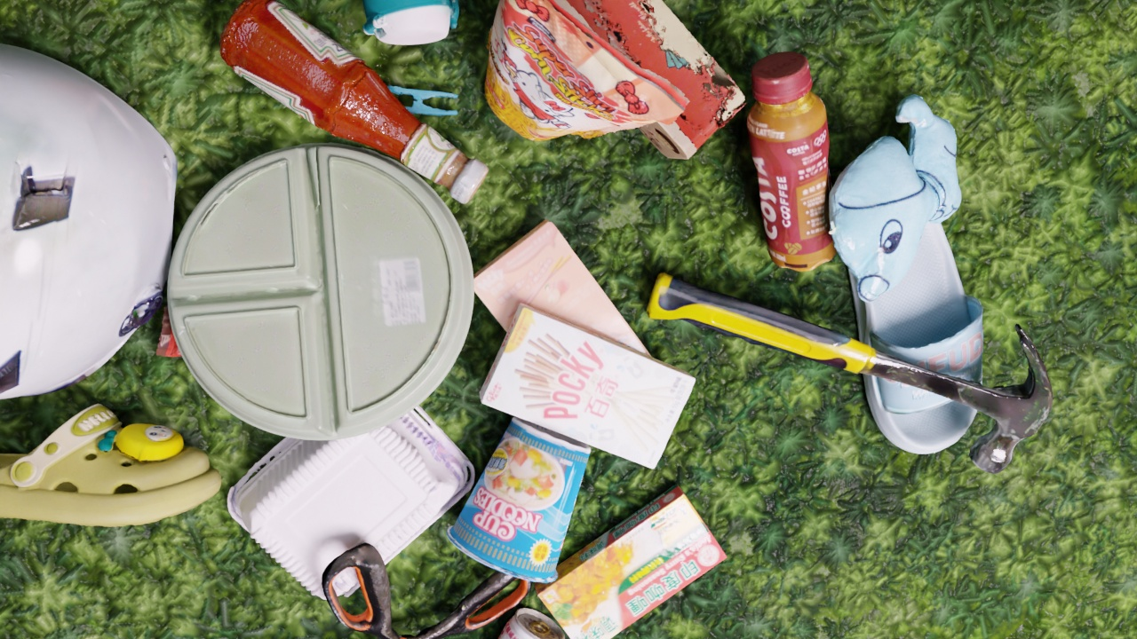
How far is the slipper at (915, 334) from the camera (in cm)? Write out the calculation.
Edges: (926, 225), (956, 443)
Real span across the view ≈ 18.8 cm
Span in pixels = √((956 − 926)² + (443 − 225)²) = 220 px
Focal length ≈ 820 px
Depth = focal length × real span / span in pixels = 820 × 18.8 / 220 = 70.1 cm
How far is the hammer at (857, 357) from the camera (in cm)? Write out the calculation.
Edges: (663, 272), (1024, 438)
Real span across the view ≈ 32.2 cm
Span in pixels = √((1024 − 663)² + (438 − 272)²) = 397 px
Depth = focal length × real span / span in pixels = 820 × 32.2 / 397 = 66.5 cm
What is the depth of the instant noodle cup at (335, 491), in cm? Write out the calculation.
Edges: (272, 558), (430, 417)
Real span across the view ≈ 17.1 cm
Span in pixels = √((430 − 272)² + (558 − 417)²) = 212 px
Depth = focal length × real span / span in pixels = 820 × 17.1 / 212 = 66.1 cm
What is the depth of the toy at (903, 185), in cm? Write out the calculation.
Edges: (953, 130), (842, 261)
Real span across the view ≈ 13.4 cm
Span in pixels = √((953 − 842)² + (261 − 130)²) = 172 px
Depth = focal length × real span / span in pixels = 820 × 13.4 / 172 = 63.9 cm
